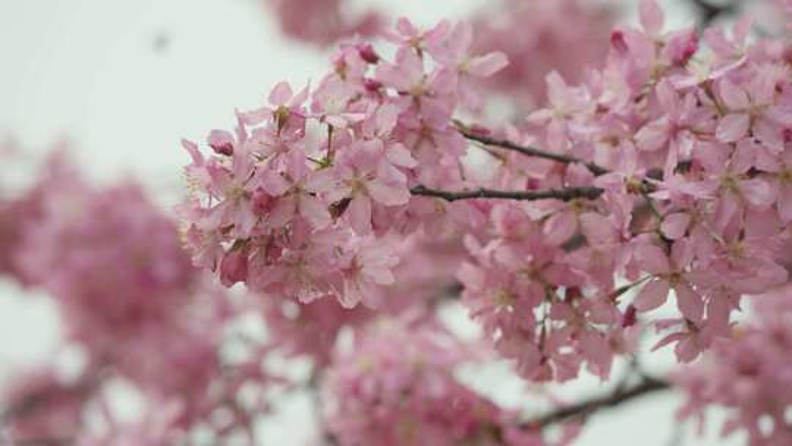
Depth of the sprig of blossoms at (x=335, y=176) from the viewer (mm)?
Looks like 504 mm.
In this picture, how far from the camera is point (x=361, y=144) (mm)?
Roughly 509 mm from the viewpoint.
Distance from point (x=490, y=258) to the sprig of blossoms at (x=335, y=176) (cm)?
roughly 11.5 cm
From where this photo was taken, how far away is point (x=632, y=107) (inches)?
About 23.4 in from the camera.
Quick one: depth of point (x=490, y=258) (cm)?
It's about 60.1 cm away.
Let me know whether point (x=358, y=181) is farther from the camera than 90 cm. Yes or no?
no
